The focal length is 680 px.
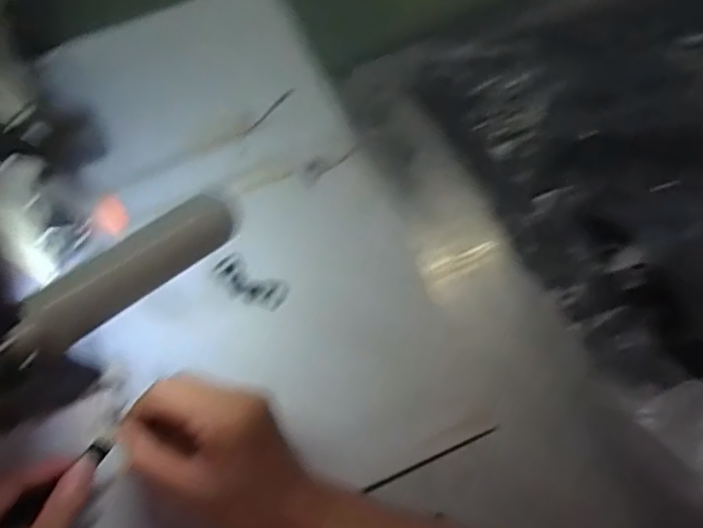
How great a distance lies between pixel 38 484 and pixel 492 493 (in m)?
0.256

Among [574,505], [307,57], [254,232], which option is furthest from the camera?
[307,57]

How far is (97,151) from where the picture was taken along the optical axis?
497 millimetres

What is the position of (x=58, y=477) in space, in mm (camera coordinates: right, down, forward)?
(-152, 111, 356)

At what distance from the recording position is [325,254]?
0.470 metres

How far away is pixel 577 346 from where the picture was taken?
0.433 metres

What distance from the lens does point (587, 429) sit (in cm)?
41.8

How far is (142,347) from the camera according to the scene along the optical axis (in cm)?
43.9

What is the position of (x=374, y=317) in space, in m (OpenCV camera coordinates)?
(0.016, 0.036, 0.457)

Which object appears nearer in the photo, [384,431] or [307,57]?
[384,431]

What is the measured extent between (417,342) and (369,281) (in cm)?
5.3

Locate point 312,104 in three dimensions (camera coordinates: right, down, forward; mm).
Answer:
(-29, -120, 514)

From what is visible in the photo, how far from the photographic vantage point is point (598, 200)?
0.444m

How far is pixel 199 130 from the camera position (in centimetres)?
50.1

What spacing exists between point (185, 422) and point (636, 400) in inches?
10.63

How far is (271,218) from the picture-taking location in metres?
0.478

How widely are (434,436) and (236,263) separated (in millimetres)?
173

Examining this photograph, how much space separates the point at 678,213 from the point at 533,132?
107mm

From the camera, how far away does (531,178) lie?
455mm

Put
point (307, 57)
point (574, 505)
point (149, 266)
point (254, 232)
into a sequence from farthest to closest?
point (307, 57)
point (254, 232)
point (574, 505)
point (149, 266)

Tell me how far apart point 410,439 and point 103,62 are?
0.348m

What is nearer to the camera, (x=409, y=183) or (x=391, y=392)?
(x=391, y=392)

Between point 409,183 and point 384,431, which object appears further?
point 409,183
